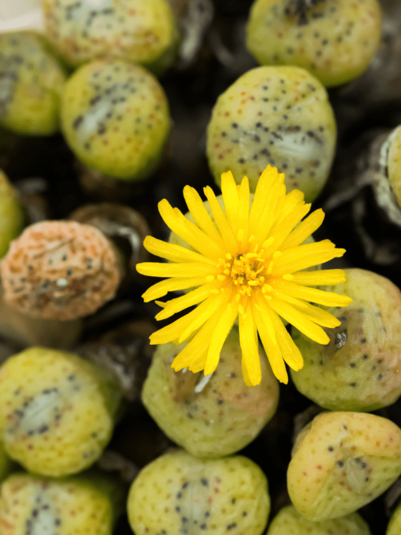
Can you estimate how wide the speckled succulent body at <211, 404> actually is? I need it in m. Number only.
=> 0.02
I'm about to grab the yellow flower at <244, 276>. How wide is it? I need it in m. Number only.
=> 0.03
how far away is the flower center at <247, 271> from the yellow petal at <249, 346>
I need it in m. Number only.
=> 0.01
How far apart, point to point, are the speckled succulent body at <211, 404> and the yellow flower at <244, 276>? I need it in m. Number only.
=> 0.02
